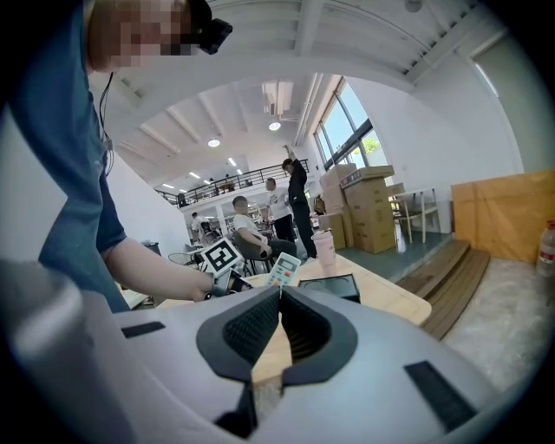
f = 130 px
Relative to the camera, is the remote located at (284,270) farther off than the container located at (329,285)?
No
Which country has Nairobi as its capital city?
Kenya.
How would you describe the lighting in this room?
Bright, with daylight and ceiling lights.
From this vantage point, how far off is pixel (348,251)? In meters, please.
I'd estimate 2.11 meters.
For pixel (194,158) and pixel (375,250), whose distance to the camera is larger?
Pixel (194,158) is farther.
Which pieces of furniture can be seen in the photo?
Tables and chairs.
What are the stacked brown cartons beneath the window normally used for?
They are normally used for packing, storing and transporting goods.
Pixel (246,178) is how far from the camera? In meters, please.
Looks like 7.01 meters.
